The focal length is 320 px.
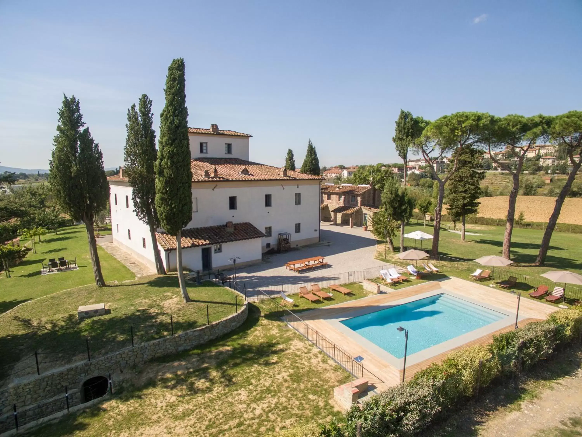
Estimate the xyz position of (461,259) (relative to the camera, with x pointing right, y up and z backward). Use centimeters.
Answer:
(1431, -339, -2657)

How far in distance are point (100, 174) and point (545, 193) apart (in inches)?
3422

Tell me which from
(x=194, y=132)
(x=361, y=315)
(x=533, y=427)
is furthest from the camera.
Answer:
(x=194, y=132)

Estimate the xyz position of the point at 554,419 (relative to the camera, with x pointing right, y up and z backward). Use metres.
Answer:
(8.13, -6.20, -9.78)

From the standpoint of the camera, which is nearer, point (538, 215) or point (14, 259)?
point (14, 259)

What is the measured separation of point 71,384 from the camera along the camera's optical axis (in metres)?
10.7

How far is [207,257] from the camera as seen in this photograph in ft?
73.4

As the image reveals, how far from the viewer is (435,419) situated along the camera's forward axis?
9.37 m

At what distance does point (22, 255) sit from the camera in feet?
83.4

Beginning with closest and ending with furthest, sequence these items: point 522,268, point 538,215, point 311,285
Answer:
point 311,285
point 522,268
point 538,215

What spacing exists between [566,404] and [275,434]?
32.2 ft

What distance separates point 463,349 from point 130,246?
82.9 ft

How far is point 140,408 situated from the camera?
9627 millimetres

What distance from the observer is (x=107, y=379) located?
1135 centimetres

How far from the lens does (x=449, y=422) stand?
9.48m

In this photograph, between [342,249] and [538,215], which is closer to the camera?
[342,249]

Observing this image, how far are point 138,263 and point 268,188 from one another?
11947 millimetres

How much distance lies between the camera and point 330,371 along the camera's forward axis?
11344mm

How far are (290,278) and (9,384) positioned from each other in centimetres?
1441

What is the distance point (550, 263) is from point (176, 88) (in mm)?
29412

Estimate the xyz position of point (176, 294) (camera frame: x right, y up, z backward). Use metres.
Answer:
(-6.07, -4.04, -16.81)

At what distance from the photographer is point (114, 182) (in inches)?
1106

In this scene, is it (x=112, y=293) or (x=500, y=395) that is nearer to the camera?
(x=500, y=395)
